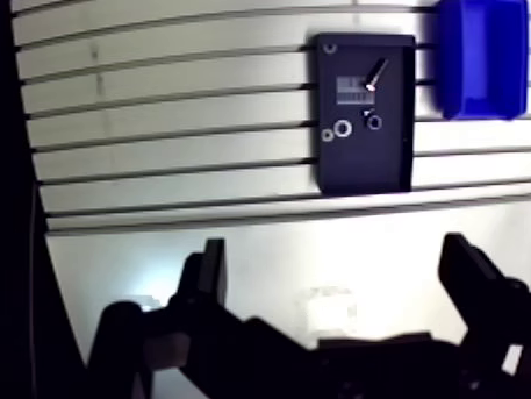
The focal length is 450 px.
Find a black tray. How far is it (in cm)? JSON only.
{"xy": [365, 164], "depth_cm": 59.1}
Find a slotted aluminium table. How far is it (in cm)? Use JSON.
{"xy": [174, 112], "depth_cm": 57.4}
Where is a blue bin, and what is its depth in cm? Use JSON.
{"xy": [480, 55], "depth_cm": 54.4}
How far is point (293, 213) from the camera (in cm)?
62.0
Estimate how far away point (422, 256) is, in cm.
63.0
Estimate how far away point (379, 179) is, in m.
0.598
